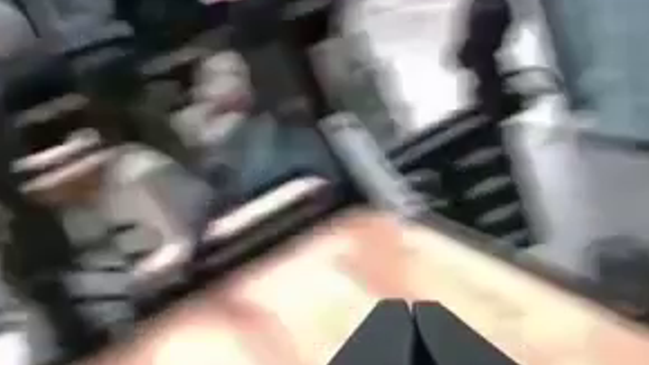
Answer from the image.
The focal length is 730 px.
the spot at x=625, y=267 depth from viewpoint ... 0.493 metres
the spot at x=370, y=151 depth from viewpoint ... 0.825 metres
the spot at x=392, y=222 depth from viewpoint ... 0.856 metres
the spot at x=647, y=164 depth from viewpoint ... 2.796 metres
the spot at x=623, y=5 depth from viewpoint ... 2.931 metres
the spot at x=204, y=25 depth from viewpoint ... 0.377 metres
